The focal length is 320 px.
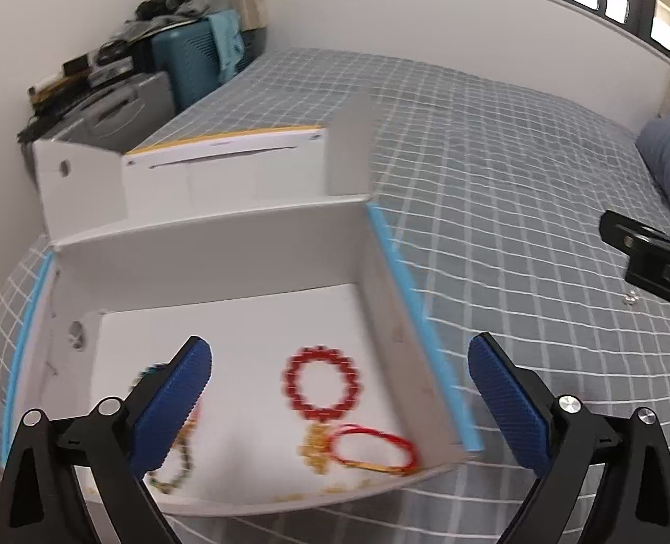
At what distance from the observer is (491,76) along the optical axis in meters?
0.902

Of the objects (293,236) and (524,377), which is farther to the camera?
(293,236)

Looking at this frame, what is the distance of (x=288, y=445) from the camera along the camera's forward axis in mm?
257

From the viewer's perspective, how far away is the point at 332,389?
0.966ft

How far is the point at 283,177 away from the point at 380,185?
166mm

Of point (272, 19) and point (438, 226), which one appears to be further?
point (272, 19)

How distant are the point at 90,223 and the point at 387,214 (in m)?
0.423

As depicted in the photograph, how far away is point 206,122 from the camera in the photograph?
71.9 centimetres

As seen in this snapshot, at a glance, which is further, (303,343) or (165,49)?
(165,49)

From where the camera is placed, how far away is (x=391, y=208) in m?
0.486

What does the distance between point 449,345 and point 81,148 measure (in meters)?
0.509

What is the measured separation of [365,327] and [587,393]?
0.925ft

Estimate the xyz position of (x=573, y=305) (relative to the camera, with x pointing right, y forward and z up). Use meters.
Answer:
(0.329, 0.355, -0.051)

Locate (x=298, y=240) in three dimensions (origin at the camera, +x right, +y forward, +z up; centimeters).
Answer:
(-3.5, 31.0, 3.0)

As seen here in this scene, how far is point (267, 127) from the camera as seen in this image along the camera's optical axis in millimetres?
694

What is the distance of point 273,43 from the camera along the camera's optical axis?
104.8cm

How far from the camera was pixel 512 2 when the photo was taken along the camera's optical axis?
2.187 feet

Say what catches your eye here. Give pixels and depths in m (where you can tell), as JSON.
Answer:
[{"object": "red bead bracelet", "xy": [322, 385]}, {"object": "red cord bangle", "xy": [374, 449]}, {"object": "open white box", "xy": [216, 270], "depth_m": 0.316}]
